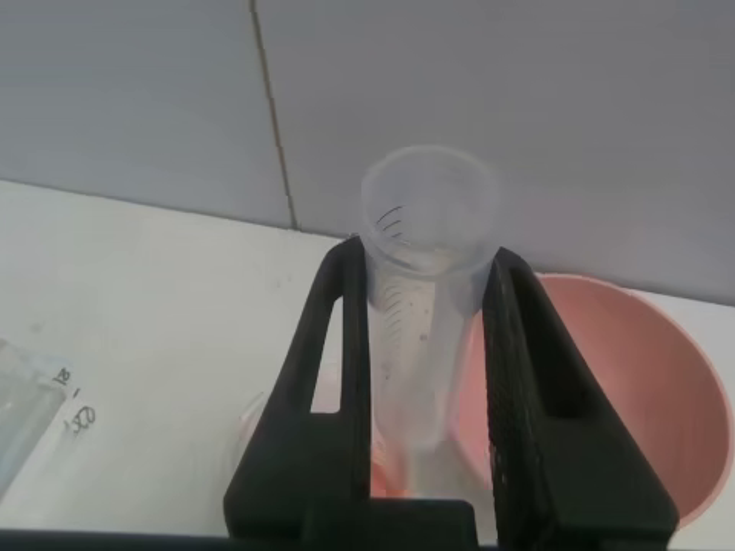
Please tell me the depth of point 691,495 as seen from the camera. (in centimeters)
23.3 centimeters
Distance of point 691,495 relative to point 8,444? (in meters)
0.389 meters
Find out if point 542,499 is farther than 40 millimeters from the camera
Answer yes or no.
yes
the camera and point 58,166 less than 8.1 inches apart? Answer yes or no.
no
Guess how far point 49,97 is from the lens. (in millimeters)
381 millimeters
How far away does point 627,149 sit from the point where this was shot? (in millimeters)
296 millimeters
